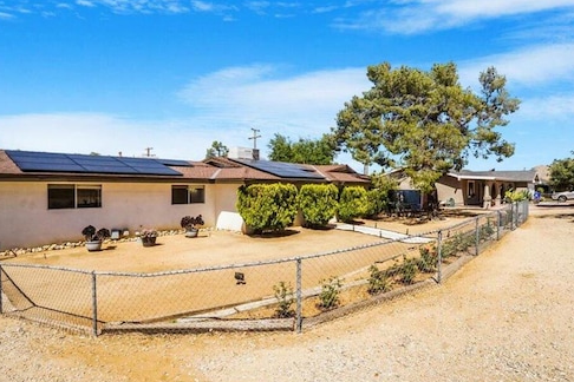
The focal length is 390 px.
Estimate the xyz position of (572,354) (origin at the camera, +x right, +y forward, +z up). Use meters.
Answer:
(4.35, 5.89, -2.50)

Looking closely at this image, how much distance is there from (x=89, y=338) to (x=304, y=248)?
9.67 metres

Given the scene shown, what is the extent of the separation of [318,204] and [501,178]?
107 feet

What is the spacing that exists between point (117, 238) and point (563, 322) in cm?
1588

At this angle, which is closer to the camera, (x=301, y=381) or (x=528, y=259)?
(x=301, y=381)

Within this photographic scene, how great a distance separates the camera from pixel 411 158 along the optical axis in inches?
987

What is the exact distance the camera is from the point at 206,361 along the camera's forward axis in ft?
19.0

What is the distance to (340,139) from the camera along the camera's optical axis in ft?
120

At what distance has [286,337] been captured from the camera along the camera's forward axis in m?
6.61

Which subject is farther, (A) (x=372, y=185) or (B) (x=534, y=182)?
(B) (x=534, y=182)

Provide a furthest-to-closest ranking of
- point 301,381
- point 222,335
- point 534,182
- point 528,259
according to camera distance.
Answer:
point 534,182, point 528,259, point 222,335, point 301,381

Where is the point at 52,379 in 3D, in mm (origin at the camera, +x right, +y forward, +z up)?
(-3216, 5318, -2585)

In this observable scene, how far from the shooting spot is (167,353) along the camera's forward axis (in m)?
6.07

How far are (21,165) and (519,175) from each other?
5085 cm

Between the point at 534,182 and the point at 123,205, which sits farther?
the point at 534,182

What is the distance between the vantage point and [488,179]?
41.3m

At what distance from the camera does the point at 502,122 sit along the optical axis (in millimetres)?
30021

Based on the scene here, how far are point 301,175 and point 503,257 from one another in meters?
12.3

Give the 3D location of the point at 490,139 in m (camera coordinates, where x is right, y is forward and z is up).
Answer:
(14.92, 28.38, 3.76)

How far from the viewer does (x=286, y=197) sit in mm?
18561

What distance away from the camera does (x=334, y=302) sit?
25.7ft

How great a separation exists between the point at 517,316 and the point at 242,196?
41.7 feet

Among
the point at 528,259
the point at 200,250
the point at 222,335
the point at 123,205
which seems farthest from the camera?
the point at 123,205
